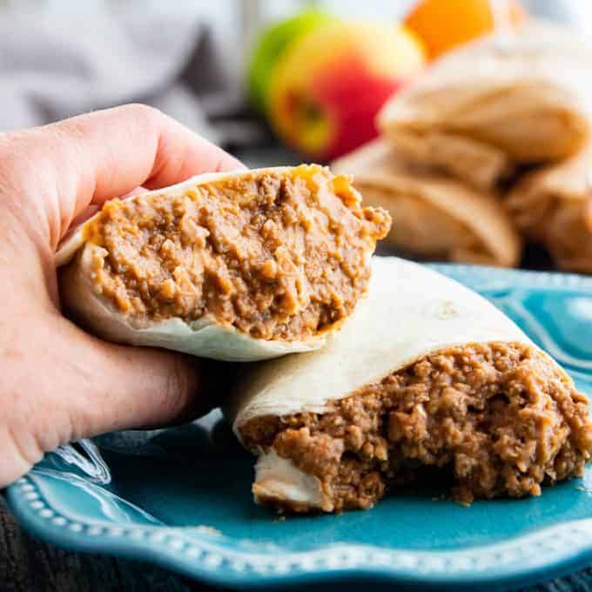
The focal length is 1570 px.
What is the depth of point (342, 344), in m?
0.37
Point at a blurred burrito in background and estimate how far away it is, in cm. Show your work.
Location: (496, 105)
Opposite edges: (393, 140), (588, 74)
Size in the image = √((588 − 393)² + (140 − 74)²) = 206 px
Actual size ≈ 8.4 cm
Distance = focal length × actual size / size in the image = 1570 × 8.4 / 206 = 64.0 cm
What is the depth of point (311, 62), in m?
0.77
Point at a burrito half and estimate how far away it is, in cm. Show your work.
Location: (224, 262)
Opposite edges: (62, 285), (386, 233)
Size in the image = √((386 − 62)² + (285 − 233)²) = 328 px
Actual size ≈ 7.6 cm
Distance = focal length × actual size / size in the image = 1570 × 7.6 / 328 = 36.4 cm
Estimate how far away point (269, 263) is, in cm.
36.1
